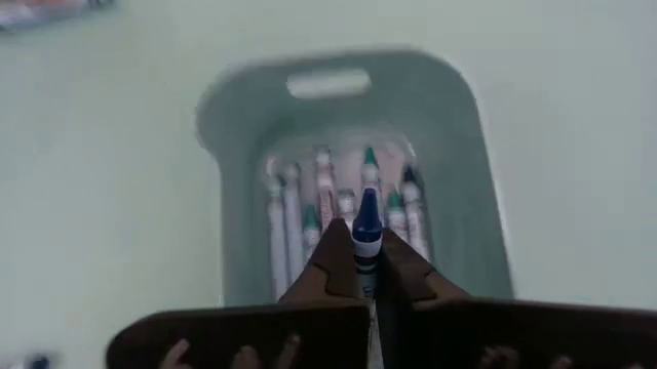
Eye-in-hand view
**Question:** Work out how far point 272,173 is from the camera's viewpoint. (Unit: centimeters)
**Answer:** The camera sees point 272,173 at a depth of 16.6 cm.

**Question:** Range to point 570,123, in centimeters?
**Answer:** From where the picture was taken, point 570,123 is about 16.7 cm away.

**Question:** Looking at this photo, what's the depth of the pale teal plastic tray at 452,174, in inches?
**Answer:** The depth of the pale teal plastic tray at 452,174 is 5.5 in.

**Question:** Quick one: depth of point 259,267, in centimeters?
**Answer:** Point 259,267 sits 15.8 cm from the camera.

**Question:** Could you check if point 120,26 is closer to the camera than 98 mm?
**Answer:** No.

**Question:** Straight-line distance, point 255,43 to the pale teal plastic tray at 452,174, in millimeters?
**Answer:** Measured point to point, point 255,43 and the pale teal plastic tray at 452,174 are 131 mm apart.

